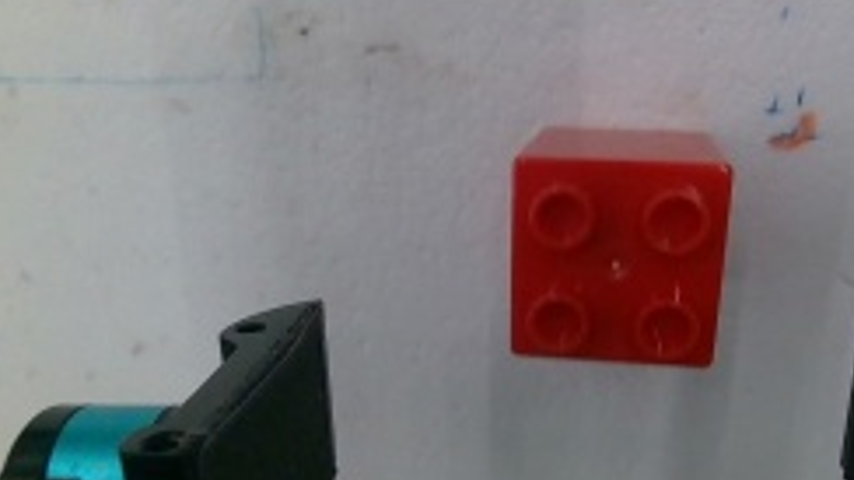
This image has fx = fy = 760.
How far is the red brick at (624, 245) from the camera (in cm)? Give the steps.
Real span ≈ 3.1 cm
Endpoints: (512, 239), (725, 251)
Span in pixels = √((725 − 512)² + (251 − 239)²) = 213 px
Distance = focal length × real span / span in pixels = 760 × 3.1 / 213 = 11.1 cm
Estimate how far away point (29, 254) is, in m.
0.172
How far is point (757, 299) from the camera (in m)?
0.151
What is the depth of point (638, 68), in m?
0.141
